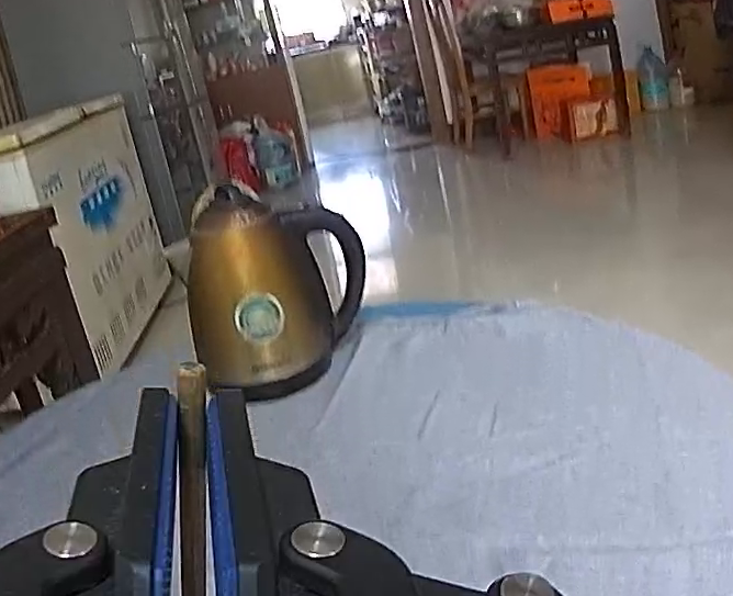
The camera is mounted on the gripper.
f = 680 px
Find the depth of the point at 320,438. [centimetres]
about 64.7 cm
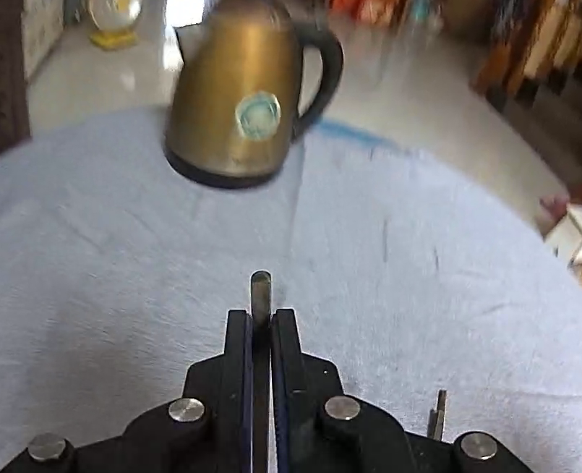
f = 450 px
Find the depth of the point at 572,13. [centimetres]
about 246.0 cm
